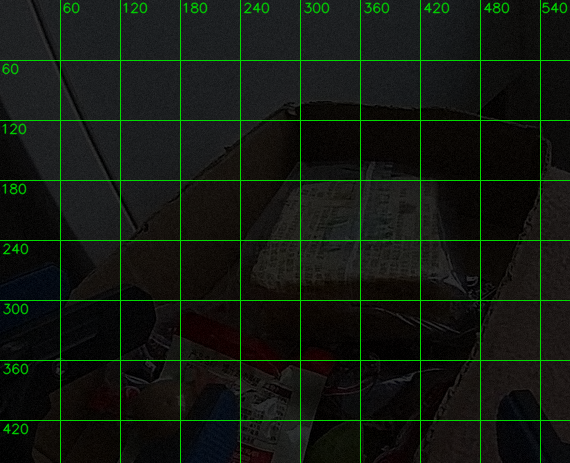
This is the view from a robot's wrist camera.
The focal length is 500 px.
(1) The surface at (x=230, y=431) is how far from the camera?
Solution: 10.9 centimeters
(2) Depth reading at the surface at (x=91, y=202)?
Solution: 29.2 centimeters
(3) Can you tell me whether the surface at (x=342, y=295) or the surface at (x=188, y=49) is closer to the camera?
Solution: The surface at (x=342, y=295)
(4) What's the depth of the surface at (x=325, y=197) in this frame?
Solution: 24.0 centimeters
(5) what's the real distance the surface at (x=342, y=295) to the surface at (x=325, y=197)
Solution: 6.8 centimeters
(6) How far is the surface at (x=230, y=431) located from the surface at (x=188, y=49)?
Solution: 27.0 centimeters
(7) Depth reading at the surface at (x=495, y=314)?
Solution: 15.0 centimeters
